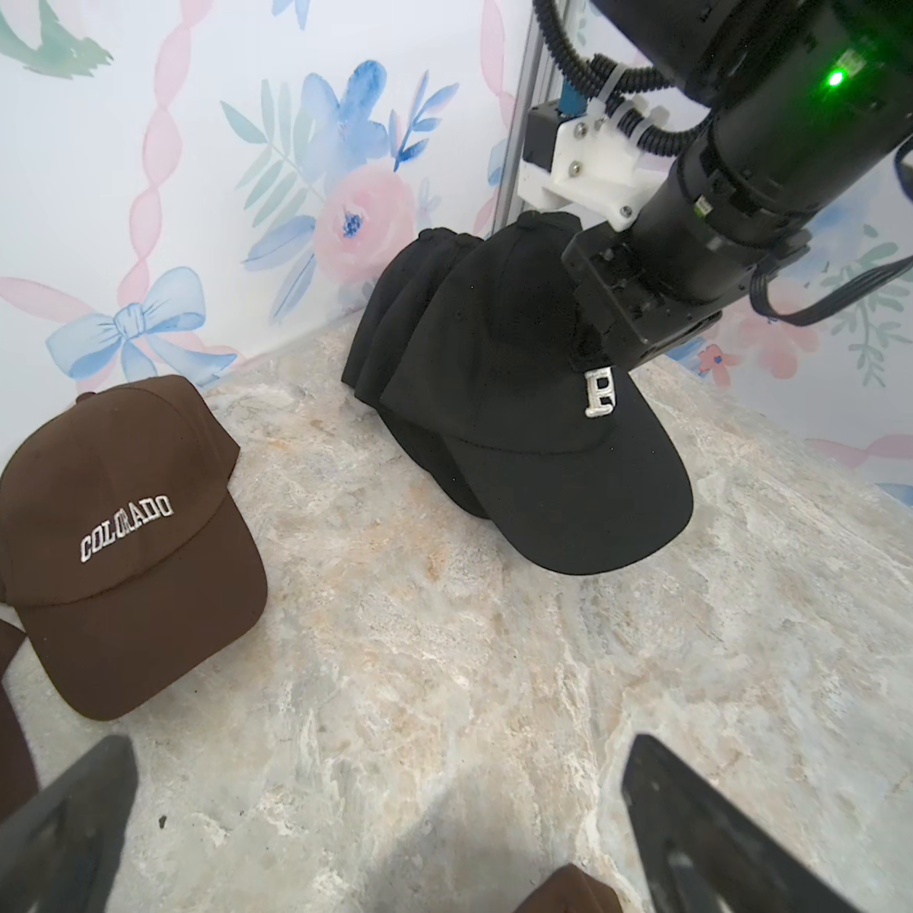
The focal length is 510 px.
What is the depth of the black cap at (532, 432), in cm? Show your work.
Real span ≈ 23.0 cm
Endpoints: (460, 263), (593, 573)
Span in pixels = sqrt((593 - 460)^2 + (573 - 263)^2) = 337 px
Depth = focal length * real span / span in pixels = 510 * 23.0 / 337 = 34.8 cm
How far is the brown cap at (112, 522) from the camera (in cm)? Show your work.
Real span ≈ 19.4 cm
Endpoints: (43, 425), (206, 656)
Span in pixels = sqrt((206 - 43)^2 + (656 - 425)^2) = 283 px
Depth = focal length * real span / span in pixels = 510 * 19.4 / 283 = 35.0 cm
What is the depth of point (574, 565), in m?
0.358
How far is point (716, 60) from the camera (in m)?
0.188
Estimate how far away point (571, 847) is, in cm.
30.3
